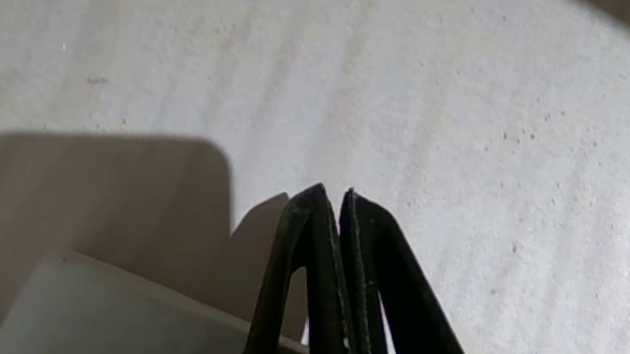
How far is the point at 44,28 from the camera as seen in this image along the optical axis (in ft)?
0.442

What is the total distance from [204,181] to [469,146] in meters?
0.055

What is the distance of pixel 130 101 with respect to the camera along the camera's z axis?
13.5 cm

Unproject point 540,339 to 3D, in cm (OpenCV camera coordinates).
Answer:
(4.5, 3.3, 14.0)

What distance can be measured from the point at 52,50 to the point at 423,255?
8.3 cm

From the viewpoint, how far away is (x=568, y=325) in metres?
0.142

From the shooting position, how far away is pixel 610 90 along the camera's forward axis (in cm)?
15.6

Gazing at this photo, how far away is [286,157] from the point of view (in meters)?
0.138

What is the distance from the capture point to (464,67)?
0.491 ft

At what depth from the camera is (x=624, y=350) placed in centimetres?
14.4

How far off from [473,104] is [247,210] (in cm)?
5.3

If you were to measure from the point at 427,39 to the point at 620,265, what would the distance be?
0.205ft

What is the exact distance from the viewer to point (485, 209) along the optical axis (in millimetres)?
144

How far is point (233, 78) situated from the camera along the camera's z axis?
140 millimetres

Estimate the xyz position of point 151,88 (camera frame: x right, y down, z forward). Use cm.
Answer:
(-3.2, -1.7, 13.6)

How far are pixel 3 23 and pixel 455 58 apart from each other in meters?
0.091

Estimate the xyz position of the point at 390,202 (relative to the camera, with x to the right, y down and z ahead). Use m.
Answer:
(0.014, 0.005, 0.140)
